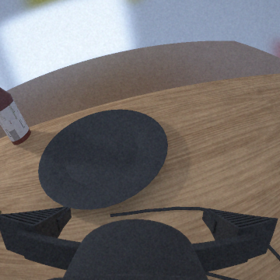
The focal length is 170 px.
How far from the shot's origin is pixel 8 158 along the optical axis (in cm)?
36.4

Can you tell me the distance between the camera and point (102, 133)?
1.235ft

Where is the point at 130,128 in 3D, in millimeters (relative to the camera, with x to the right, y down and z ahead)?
(-21, -25, 371)

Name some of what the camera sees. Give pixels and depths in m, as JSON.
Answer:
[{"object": "plate", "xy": [103, 158], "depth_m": 0.316}, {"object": "bottle", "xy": [8, 114], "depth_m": 0.347}]

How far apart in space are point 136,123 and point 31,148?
28.1 centimetres

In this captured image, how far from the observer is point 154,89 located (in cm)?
208.0

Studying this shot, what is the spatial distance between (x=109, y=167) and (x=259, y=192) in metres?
0.261

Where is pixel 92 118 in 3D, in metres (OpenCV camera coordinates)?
(-0.116, -0.053, 0.408)

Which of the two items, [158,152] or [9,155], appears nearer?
[158,152]

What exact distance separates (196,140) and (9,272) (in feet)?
1.367

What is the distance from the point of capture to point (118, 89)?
2.229m

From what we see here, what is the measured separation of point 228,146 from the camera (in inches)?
11.83

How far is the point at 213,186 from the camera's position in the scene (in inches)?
9.63

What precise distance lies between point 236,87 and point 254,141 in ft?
0.853

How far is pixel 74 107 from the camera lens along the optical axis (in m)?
2.021

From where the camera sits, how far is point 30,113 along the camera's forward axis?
215.7 centimetres
